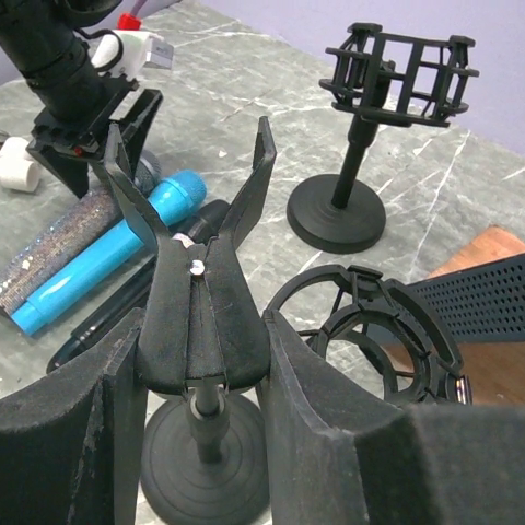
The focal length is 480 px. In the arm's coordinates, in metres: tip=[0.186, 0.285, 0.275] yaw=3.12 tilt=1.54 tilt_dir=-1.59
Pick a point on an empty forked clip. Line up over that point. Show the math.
Empty forked clip: at (197, 317)
Where the gripper would land: (208, 319)
Error right in the image: about -0.002 m
Error up in the image: about -0.013 m
Image right, in the arm's axes = (cos(yaw), sin(yaw)) = (cos(3.12), sin(3.12)) = (-1.000, 0.022)
Image up, in the arm's axes = (-sin(yaw), cos(yaw)) = (-0.022, -1.000)
Move = error right * image right + error up * image up = -0.002 * (-1.000, 0.022) + (-0.013) * (-0.022, -1.000) = (0.002, 0.013) m
Target = tip + move = (0.186, 0.285) + (0.002, 0.013) = (0.188, 0.298) m
Length of the move = sqrt(0.002^2 + 0.013^2) = 0.013 m
Lined up before moving (within 0.02 m)? 0.013 < 0.02, so yes
